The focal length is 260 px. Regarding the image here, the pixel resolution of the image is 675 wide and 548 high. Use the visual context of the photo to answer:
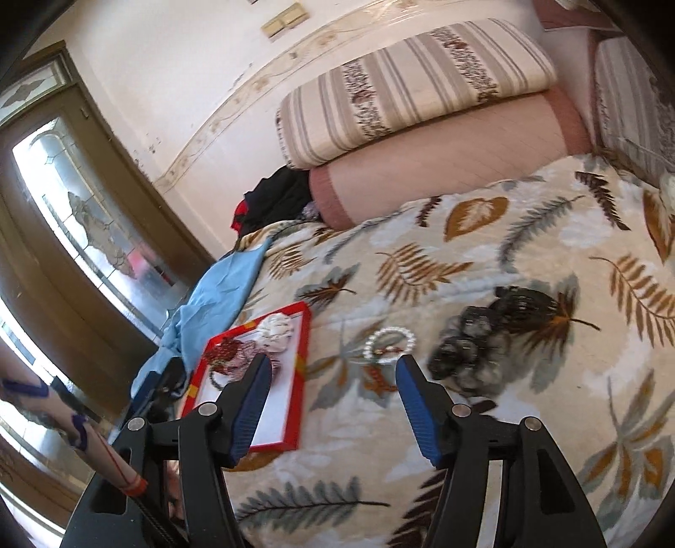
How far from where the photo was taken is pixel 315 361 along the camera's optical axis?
0.378 m

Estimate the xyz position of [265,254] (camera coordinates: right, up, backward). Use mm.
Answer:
(-202, 110, -755)

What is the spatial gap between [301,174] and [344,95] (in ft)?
1.078

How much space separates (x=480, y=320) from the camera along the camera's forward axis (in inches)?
8.89

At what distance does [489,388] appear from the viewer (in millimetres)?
199

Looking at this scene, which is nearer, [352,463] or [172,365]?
[172,365]

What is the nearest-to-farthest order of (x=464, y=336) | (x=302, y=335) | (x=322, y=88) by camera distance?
(x=464, y=336) < (x=302, y=335) < (x=322, y=88)

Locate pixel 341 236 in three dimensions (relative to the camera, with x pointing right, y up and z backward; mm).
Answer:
(20, 138, -648)

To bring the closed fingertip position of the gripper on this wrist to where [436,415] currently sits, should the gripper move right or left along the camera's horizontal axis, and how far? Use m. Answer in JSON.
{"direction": "right", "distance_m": 0.033}

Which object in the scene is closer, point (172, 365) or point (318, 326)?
point (172, 365)

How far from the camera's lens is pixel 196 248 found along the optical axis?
1.269 m

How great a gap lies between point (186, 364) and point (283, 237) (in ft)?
1.522

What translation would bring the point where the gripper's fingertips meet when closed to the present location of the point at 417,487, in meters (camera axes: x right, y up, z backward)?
(0.076, -0.145, -0.050)

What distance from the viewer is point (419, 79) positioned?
15.90 inches

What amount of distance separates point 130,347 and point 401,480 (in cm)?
119.2

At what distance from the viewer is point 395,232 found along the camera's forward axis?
521 millimetres

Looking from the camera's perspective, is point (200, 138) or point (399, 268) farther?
point (200, 138)

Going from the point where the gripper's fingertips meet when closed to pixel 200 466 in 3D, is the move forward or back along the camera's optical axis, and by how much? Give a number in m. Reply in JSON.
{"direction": "back", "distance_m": 0.080}

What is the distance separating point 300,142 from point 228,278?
47.5 centimetres

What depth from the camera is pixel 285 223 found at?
78.2 cm

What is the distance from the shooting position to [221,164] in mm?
994

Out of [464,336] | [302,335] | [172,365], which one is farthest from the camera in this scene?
[302,335]

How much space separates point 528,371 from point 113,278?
4.532 ft

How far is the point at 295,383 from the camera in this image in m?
0.331

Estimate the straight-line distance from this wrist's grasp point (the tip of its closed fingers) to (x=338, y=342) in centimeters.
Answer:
25.7

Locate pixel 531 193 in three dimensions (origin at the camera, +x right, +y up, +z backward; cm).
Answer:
(37.9, 18.7, -36.2)

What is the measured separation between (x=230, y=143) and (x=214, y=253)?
0.648 m
